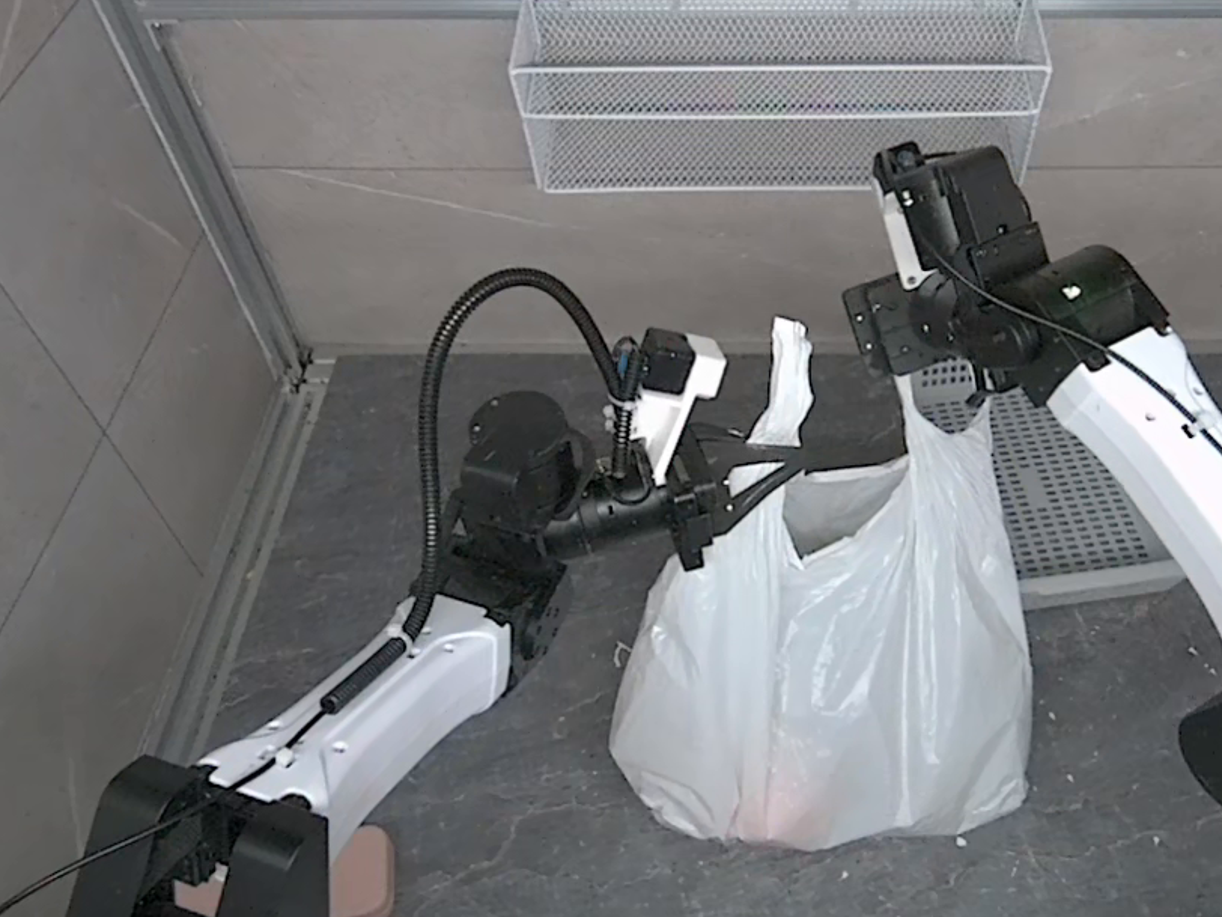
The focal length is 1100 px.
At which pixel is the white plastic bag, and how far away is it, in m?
(840, 657), 0.820 m
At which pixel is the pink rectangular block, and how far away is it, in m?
(364, 866), 0.853 m
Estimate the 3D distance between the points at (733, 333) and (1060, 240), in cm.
58.6
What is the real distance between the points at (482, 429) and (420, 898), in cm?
44.0
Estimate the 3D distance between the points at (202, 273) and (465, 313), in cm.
67.8
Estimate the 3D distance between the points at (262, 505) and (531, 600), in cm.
62.6
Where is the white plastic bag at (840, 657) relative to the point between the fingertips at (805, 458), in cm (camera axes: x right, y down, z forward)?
2.9, 14.9, 7.8
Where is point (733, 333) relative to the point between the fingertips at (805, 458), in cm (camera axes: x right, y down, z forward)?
-4.7, -7.9, -5.8
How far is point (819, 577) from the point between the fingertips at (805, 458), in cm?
11.0
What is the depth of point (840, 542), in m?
0.82
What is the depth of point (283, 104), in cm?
103.2
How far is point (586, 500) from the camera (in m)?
0.68
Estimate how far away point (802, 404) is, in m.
0.70
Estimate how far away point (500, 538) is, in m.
0.66
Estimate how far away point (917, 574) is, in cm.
83.4
